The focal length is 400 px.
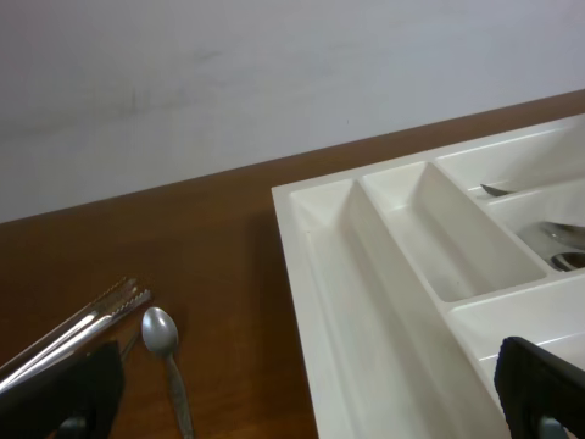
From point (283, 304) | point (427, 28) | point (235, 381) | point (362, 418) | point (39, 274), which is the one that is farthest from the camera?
point (427, 28)

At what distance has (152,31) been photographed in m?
0.53

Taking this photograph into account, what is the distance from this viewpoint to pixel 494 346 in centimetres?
26.2

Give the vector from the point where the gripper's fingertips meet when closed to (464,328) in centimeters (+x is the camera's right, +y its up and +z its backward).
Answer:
(10.9, -3.8, -15.8)

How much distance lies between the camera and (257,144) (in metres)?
0.61

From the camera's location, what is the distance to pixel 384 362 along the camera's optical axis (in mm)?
282

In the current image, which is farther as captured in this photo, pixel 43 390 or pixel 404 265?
pixel 404 265

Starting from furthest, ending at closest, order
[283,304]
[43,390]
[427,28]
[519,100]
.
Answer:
1. [519,100]
2. [427,28]
3. [283,304]
4. [43,390]

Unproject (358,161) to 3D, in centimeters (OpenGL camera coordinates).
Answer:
(9.5, 8.2, -56.1)

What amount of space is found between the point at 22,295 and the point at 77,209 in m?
0.20

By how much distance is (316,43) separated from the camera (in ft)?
1.81

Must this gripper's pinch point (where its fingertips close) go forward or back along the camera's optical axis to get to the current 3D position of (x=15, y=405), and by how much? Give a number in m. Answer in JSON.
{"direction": "back", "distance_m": 0.029}

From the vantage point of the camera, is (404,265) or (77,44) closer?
(404,265)

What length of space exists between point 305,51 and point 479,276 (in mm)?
391

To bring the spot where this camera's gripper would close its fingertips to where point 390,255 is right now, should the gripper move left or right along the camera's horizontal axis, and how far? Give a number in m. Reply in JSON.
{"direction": "right", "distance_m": 0.077}

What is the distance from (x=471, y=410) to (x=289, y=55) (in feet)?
1.61

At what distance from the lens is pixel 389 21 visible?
548 mm

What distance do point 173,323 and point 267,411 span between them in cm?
11.5

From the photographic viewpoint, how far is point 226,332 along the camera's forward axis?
34.0 centimetres

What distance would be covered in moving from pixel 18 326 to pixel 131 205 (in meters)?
0.23

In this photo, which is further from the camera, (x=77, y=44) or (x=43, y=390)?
(x=77, y=44)

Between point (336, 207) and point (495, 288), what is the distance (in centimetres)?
18.1

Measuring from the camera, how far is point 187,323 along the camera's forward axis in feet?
1.18

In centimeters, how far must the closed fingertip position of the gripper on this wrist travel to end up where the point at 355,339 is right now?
22.2

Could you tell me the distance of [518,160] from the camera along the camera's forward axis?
1.420 feet

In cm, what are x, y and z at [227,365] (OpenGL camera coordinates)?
(-5.1, -11.4, -31.1)

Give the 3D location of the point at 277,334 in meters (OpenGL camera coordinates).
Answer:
(-0.012, -0.095, -0.326)
